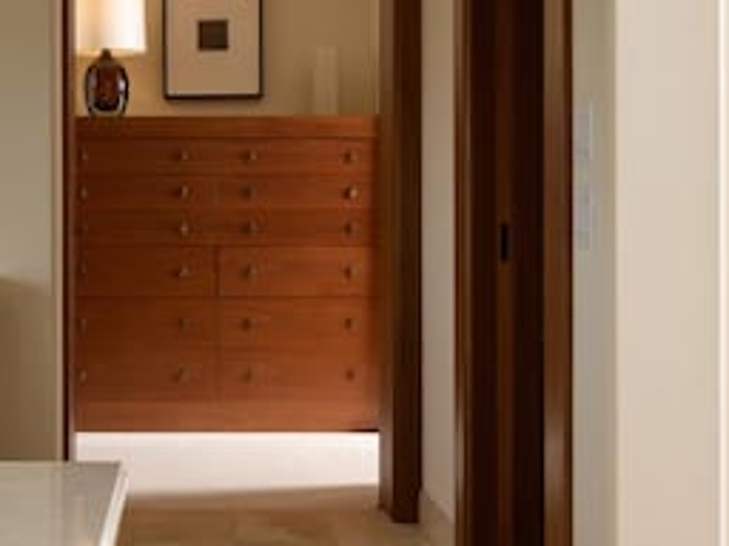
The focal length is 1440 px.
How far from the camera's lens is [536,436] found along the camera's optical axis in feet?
12.1

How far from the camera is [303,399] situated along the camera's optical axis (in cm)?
614

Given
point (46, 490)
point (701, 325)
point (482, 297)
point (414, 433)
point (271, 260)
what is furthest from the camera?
point (271, 260)

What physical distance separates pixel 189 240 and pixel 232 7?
129cm

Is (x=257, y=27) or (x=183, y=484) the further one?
(x=257, y=27)

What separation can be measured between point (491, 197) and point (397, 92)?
87 centimetres

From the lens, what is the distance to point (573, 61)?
272 centimetres

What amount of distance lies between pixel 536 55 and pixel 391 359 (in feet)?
4.05

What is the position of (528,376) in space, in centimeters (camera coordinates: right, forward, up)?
(40, 367, -26)

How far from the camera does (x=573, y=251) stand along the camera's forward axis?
108 inches

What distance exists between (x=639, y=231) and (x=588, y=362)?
11.6 inches

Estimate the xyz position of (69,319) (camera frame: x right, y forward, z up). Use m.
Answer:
(-0.93, 4.50, -0.15)

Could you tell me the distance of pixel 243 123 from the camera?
603cm

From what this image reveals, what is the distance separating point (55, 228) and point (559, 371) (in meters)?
1.76

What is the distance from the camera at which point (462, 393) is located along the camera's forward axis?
3.70 m

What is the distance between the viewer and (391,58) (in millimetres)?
4480

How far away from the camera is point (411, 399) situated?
449 centimetres

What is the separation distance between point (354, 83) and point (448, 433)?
3043 mm

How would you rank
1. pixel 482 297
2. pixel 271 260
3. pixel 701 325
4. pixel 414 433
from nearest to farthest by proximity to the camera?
1. pixel 701 325
2. pixel 482 297
3. pixel 414 433
4. pixel 271 260

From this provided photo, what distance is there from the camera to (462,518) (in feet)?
12.3

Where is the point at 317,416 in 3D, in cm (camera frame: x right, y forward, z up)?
(-20, 615, -61)

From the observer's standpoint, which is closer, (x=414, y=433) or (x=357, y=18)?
(x=414, y=433)
